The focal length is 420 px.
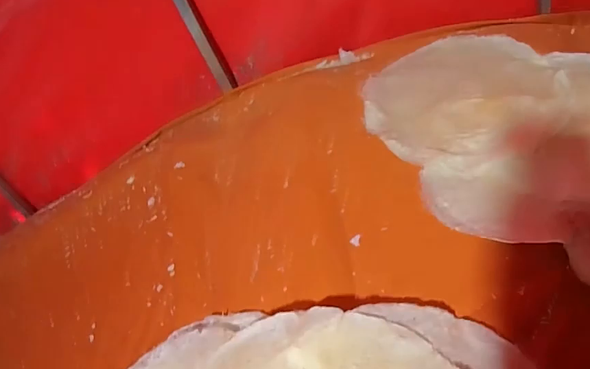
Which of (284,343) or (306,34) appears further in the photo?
(306,34)

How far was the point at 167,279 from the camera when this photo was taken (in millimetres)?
648

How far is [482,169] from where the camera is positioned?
1.877ft

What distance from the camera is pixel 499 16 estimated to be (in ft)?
2.753

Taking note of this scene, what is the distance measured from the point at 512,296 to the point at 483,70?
45.8 centimetres

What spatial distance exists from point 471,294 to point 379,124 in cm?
34.1

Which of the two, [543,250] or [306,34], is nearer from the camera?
[543,250]

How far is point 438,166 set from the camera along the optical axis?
0.605m

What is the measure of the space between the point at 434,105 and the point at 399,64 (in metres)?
0.162

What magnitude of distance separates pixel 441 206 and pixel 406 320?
0.189 metres

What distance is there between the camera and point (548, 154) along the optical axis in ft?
1.787

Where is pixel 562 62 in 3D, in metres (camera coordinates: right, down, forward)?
(0.476, -0.256, 0.654)

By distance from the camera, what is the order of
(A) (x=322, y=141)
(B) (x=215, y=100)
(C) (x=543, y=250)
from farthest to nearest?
(B) (x=215, y=100) → (A) (x=322, y=141) → (C) (x=543, y=250)

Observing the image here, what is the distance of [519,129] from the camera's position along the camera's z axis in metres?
0.595

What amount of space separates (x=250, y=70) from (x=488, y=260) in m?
0.685

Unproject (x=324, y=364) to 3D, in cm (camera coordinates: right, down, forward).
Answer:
(2.7, 19.6, 43.3)

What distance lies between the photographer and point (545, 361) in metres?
0.370

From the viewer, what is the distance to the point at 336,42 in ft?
2.929

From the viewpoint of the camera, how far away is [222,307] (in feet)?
1.846

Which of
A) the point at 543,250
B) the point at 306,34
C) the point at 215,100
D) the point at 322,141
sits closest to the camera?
the point at 543,250

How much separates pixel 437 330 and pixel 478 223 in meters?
0.167

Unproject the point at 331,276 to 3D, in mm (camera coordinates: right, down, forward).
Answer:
(47, 119, 540)
